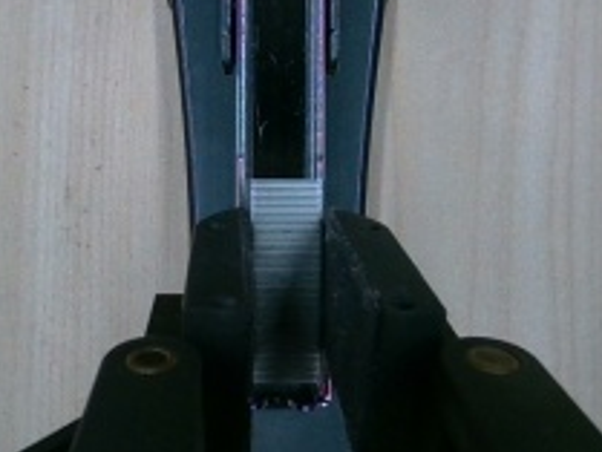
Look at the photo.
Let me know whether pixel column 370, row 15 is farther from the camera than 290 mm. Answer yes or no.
No
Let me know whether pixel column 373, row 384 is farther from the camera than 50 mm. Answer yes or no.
Yes
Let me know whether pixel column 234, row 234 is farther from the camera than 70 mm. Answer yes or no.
Yes
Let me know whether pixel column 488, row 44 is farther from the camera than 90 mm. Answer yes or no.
Yes
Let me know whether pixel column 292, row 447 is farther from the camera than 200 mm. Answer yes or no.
No
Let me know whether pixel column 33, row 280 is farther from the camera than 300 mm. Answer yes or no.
No
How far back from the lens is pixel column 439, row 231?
About 161 mm
